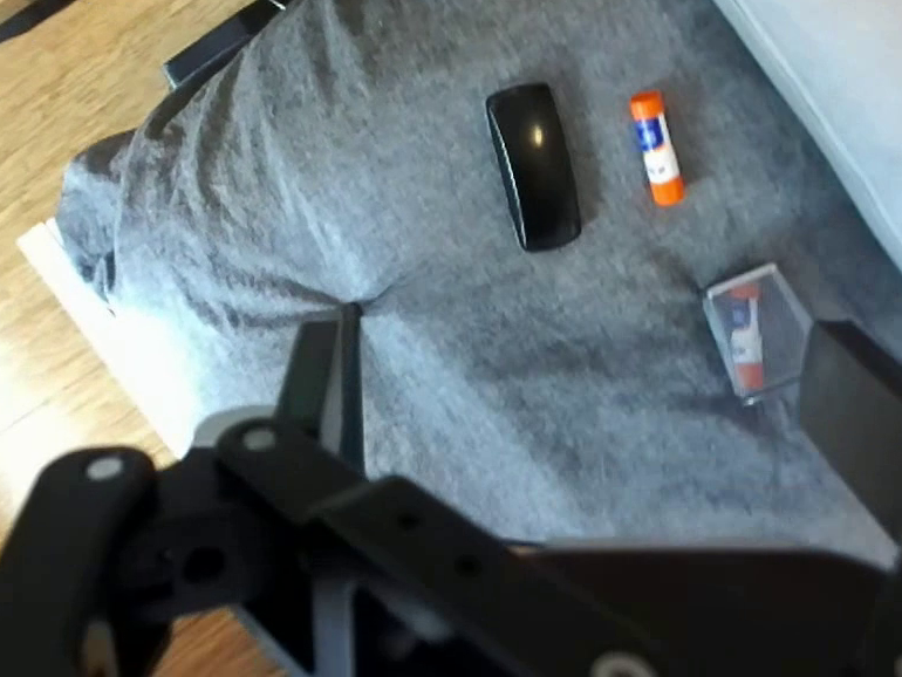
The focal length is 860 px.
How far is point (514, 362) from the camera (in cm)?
85.6
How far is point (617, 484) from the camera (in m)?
0.875
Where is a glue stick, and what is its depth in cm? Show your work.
Position in the image: (648, 110)
Edges: (643, 91), (670, 205)
Span in the image = √((670 − 643)² + (205 − 91)²) = 117 px
Real span ≈ 10.8 cm
Depth = focal length × real span / span in the image = 860 × 10.8 / 117 = 79.4 cm
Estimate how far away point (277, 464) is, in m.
0.110
